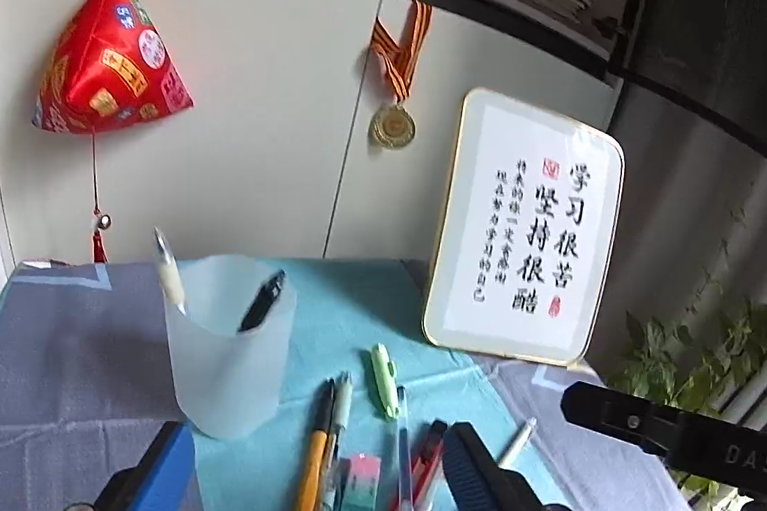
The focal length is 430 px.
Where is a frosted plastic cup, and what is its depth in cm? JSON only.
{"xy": [226, 371], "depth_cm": 22.5}
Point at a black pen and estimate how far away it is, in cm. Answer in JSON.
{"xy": [269, 293], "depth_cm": 19.9}
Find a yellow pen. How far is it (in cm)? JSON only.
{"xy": [312, 472], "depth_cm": 25.1}
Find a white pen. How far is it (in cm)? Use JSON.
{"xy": [168, 270], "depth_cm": 20.6}
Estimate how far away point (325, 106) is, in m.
0.544
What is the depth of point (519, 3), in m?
0.496
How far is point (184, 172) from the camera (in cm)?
55.2
